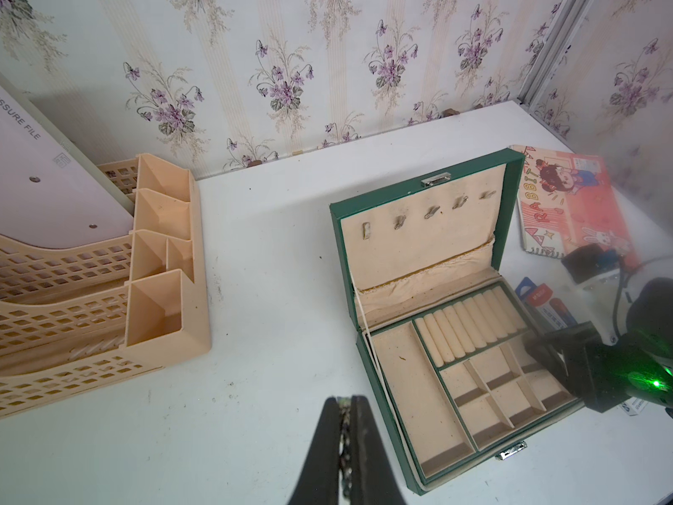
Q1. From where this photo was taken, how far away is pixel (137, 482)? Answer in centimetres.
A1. Its depth is about 34.8 cm.

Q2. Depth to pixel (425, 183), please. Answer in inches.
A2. It's 11.6 in away.

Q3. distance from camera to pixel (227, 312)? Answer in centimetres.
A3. Depth: 45.1 cm.

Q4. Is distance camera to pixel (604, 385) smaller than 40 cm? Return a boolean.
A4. true

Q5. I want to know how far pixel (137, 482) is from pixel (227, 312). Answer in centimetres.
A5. They're about 20.8 cm apart.

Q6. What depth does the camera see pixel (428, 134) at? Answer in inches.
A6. 26.2 in or so.

